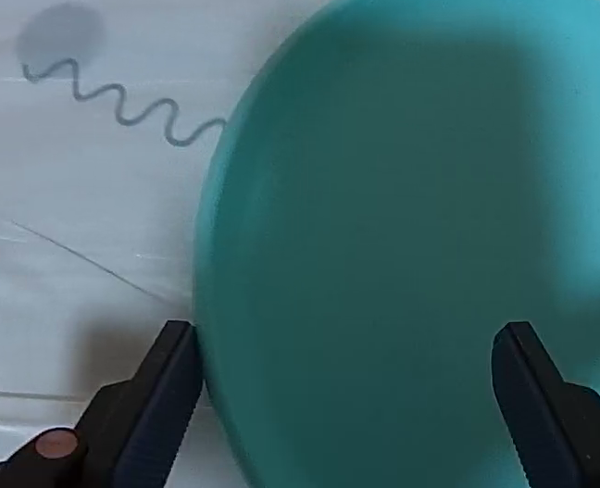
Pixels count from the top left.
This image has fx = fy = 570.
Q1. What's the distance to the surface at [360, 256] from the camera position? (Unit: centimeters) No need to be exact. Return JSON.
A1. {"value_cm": 15}

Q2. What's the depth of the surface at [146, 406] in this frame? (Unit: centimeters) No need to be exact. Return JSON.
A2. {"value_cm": 9}

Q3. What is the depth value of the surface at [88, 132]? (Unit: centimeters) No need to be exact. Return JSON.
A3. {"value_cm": 15}

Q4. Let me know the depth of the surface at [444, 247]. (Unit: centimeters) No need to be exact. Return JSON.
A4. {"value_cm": 16}

